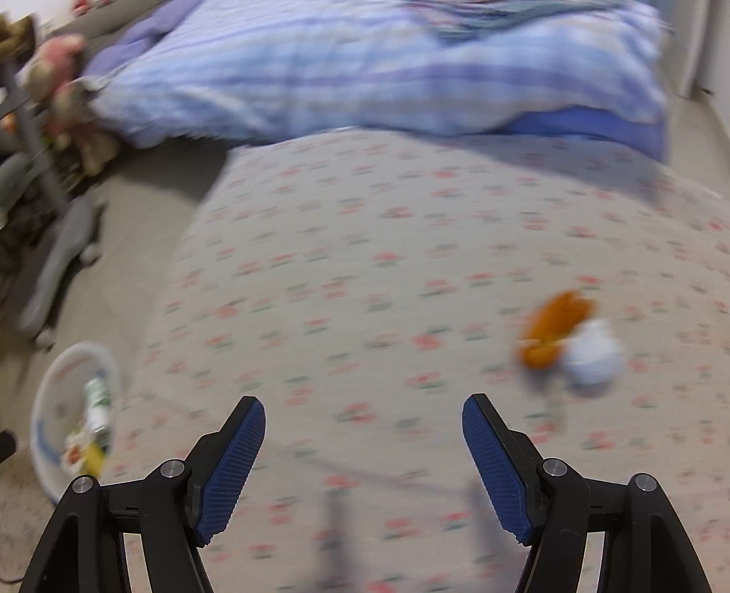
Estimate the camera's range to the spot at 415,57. 0.253 meters
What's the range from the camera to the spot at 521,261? 0.223 meters
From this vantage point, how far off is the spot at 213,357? 0.228 meters
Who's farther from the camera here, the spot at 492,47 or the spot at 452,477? the spot at 492,47
